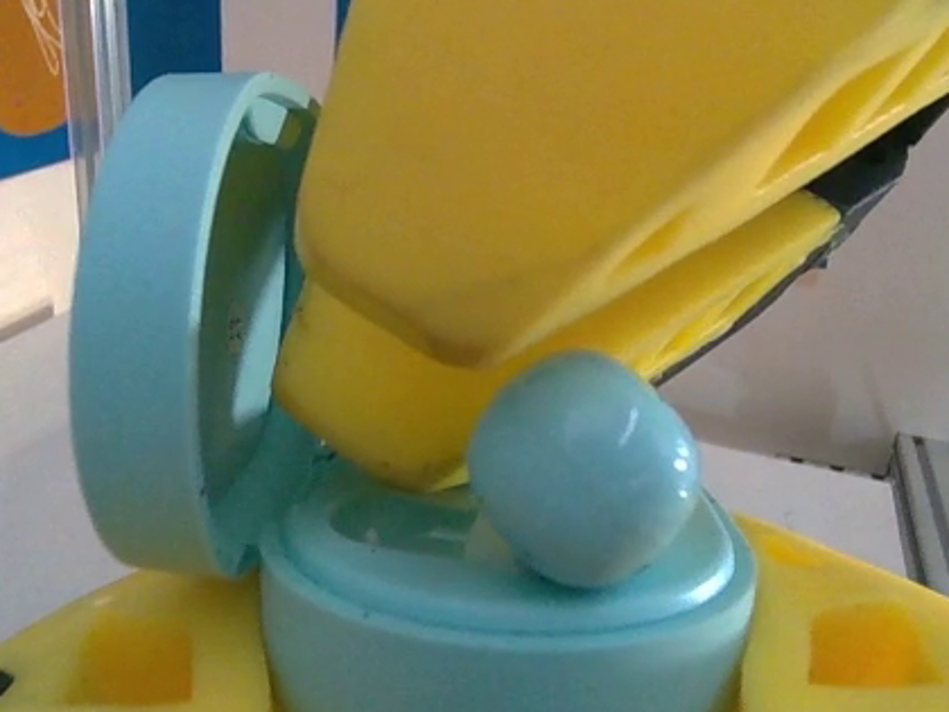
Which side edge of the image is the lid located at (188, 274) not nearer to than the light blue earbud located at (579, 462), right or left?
right
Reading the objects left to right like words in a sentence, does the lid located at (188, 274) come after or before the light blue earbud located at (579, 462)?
before
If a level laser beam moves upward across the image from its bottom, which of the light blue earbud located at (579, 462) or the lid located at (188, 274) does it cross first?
the light blue earbud
